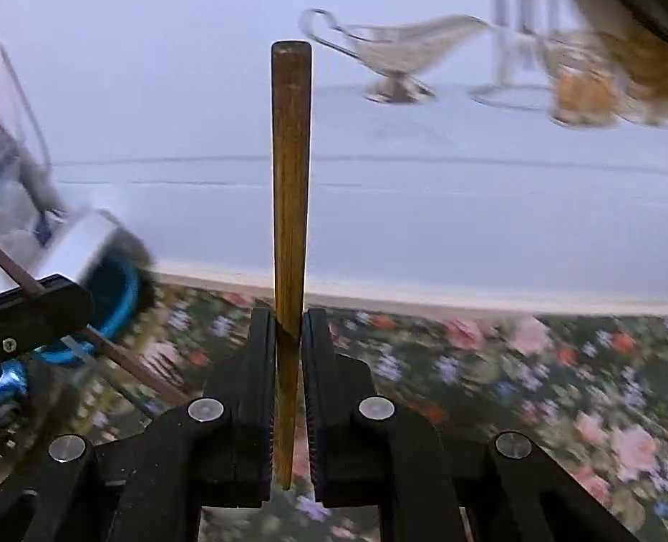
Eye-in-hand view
Query: Point to the tablecloth. (Use 'NOT_FOUND' if it's out of view.)
Result: 544,386
Query: Along the viewing direction, how far away is the spot at pixel 337,382? Report lengths in centimeters. Roughly is fine.
Result: 9
